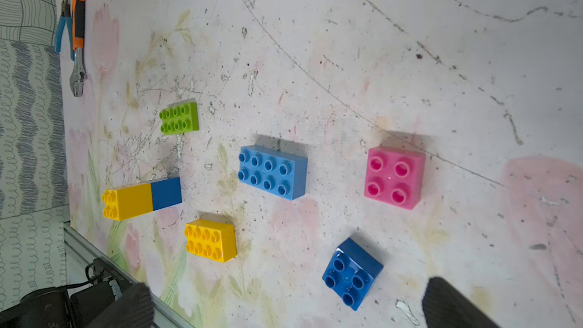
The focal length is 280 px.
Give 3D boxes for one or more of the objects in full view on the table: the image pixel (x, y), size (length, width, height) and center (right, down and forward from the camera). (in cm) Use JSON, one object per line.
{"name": "light blue toy brick", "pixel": [279, 173], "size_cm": [6.2, 3.4, 2.3], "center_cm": [-1.7, 0.3, 25.7]}

